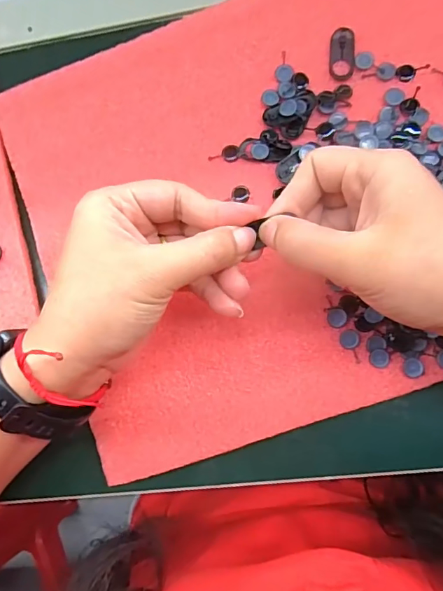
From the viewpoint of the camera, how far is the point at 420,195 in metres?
0.192

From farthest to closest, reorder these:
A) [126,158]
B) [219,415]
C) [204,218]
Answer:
[126,158] → [219,415] → [204,218]

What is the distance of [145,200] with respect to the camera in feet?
0.721

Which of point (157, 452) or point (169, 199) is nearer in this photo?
point (169, 199)

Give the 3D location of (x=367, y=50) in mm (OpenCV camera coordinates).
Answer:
(88, -148, 285)

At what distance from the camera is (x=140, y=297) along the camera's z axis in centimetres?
19.9

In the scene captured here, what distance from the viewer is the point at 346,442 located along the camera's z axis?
26.3 cm

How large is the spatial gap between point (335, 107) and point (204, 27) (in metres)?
0.101

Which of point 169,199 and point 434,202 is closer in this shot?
point 434,202

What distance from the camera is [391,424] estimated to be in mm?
265

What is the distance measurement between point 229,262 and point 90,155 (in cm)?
13.9

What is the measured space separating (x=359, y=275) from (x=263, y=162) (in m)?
0.121

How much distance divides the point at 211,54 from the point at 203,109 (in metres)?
0.037

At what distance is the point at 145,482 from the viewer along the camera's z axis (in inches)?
10.65

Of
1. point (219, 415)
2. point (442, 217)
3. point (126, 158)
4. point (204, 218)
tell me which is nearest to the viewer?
point (442, 217)

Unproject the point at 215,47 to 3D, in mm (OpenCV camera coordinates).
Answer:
(-4, -157, 297)

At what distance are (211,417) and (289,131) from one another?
17.8cm

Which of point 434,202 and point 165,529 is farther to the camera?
point 165,529

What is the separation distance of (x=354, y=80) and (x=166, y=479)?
26.4 centimetres

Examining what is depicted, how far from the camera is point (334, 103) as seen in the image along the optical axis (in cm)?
28.3

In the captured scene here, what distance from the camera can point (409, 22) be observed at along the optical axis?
0.936 ft

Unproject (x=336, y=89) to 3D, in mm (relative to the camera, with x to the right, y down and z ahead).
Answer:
(70, -125, 285)

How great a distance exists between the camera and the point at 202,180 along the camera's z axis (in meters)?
0.286
